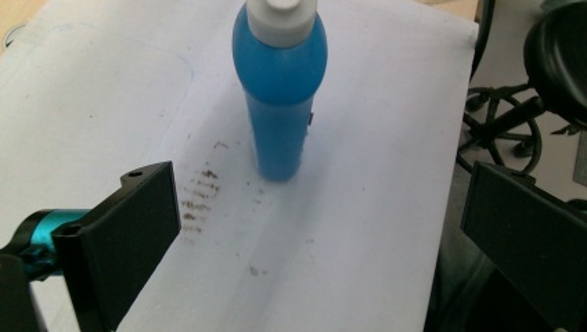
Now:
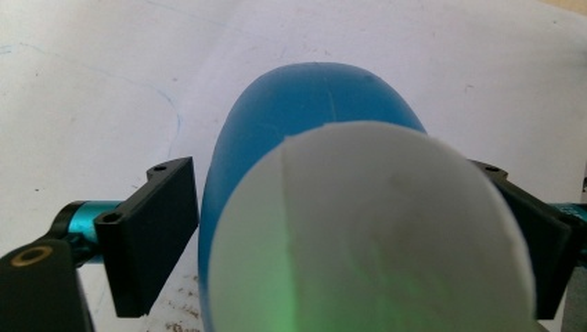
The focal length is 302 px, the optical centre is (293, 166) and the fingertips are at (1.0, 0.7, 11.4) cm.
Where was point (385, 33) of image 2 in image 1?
[334, 24]
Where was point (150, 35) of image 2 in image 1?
[172, 20]
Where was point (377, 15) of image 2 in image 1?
[329, 12]
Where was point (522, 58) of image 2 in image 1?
[424, 42]
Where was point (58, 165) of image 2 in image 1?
[107, 101]
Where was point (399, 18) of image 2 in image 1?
[344, 15]
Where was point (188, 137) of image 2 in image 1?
[199, 85]
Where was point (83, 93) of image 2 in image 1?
[125, 55]
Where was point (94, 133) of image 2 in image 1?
[133, 81]
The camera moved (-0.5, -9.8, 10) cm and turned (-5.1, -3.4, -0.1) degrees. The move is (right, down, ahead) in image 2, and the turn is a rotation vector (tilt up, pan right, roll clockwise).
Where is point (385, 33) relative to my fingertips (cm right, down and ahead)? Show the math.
Match in image 1: (334, 24)
Lens distortion: small
Without the rotation = (334, 24) rotated by (5.1, 3.4, 0.1) degrees = (355, -12)
Shift in y = -12 - 33 = -45 px
Pixels from centre = -12 - 166 = -178 px
Depth = (focal length * move down - pixels from centre * move ahead) / shift = (302 * (-9.8) - (-178) * 10) / (-45) = (-2959.6 - (-1780)) / (-45) = -1179.6 / (-45) = 26.2 cm
Right of the camera = (x - centre x) * depth / focal length = (385 - 293) * 26.2 / 302 = 8.0 cm
Down from the camera = (y - centre y) * depth / focal length = (33 - 166) * 26.2 / 302 = -11.5 cm
From the fingertips = (right, down, depth) - fingertips = (8.0, -11.5, 26.2) - (1.0, 0.7, 11.4) = (7.0, -12.2, 14.8) cm
Between the fingers? no
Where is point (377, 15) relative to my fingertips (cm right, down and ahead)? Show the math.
Match in image 1: (329, 12)
Lens distortion: small
Without the rotation = (329, 12) rotated by (5.1, 3.4, 0.1) degrees = (350, -25)
Shift in y = -25 - 15 = -40 px
Pixels from centre = -25 - 166 = -191 px
Depth = (focal length * move down - pixels from centre * move ahead) / shift = (302 * (-9.8) - (-191) * 10) / (-40) = (-2959.6 - (-1910)) / (-40) = -1049.6 / (-40) = 26.2 cm
Right of the camera = (x - centre x) * depth / focal length = (377 - 293) * 26.2 / 302 = 7.3 cm
Down from the camera = (y - centre y) * depth / focal length = (15 - 166) * 26.2 / 302 = -13.1 cm
From the fingertips = (right, down, depth) - fingertips = (7.3, -13.1, 26.2) - (1.0, 0.7, 11.4) = (6.3, -13.8, 14.8) cm
Between the fingers? no
